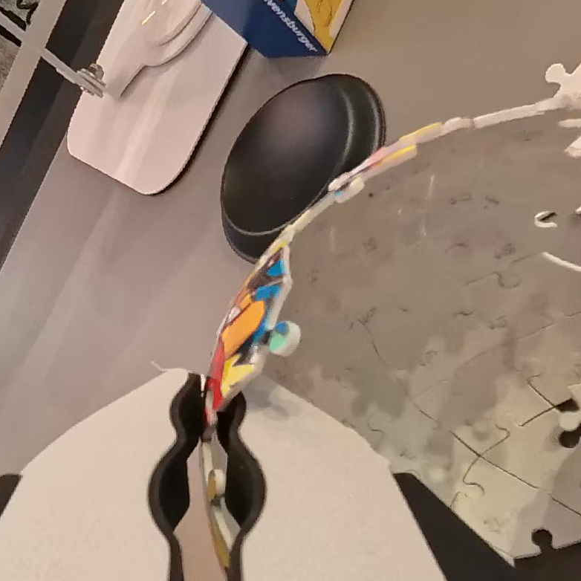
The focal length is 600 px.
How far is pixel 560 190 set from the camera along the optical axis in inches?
6.52

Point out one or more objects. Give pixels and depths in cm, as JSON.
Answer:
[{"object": "black dome stand", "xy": [297, 163], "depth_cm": 28.7}, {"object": "half-built puzzle ball shell", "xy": [459, 310], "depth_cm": 19.4}]

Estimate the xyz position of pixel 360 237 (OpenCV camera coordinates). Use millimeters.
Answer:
(17, -12, 171)

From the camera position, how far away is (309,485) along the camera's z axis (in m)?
0.089

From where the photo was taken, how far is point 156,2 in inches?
16.77

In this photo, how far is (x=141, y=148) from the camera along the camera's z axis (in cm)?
39.4

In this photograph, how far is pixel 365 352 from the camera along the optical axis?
0.195 m

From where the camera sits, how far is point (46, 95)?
531 millimetres

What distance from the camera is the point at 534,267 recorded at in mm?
185

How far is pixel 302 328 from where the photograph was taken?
18.0 cm
